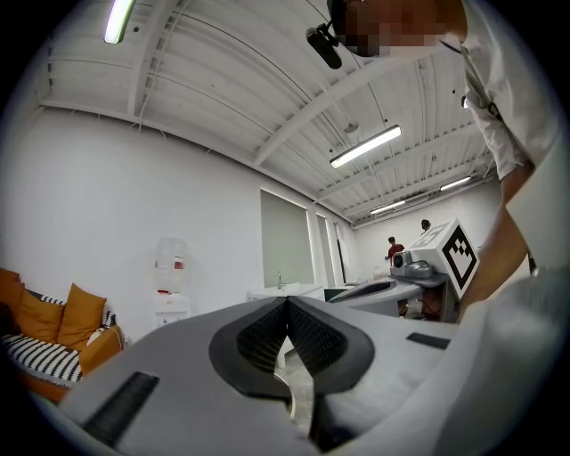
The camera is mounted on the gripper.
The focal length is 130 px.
In the comparison between pixel x=384, y=189 and pixel x=338, y=246, the closer to the camera is pixel x=384, y=189.
The Euclidean distance from pixel x=273, y=269 to pixel x=354, y=183 measures 2.56 metres.
The distance separating pixel x=304, y=184 and pixel x=384, y=189 is roughly 2.59 metres.
